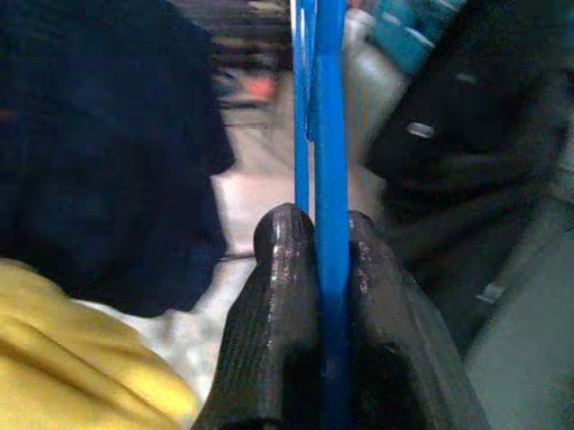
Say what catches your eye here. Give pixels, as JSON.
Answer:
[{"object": "blue hanger", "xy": [328, 133]}]

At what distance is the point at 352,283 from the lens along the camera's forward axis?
66 mm

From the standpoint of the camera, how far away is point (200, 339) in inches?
31.91

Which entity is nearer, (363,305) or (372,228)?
(363,305)

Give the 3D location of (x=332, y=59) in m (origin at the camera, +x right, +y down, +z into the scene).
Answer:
(0.010, -0.033, 0.079)

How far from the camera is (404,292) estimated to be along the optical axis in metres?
0.063

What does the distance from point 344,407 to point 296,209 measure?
0.138ft

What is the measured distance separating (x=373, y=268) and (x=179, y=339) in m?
0.828

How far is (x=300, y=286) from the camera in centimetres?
6.4

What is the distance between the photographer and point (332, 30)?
7.6cm

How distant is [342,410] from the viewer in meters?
0.063

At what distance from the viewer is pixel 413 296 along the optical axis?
0.208 feet

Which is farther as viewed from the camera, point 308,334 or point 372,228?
point 372,228

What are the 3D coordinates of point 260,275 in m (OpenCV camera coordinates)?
(-0.005, 0.012, 0.068)

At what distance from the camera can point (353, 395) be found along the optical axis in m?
0.063

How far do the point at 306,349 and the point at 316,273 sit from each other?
0.054 feet

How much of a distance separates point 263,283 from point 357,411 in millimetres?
27
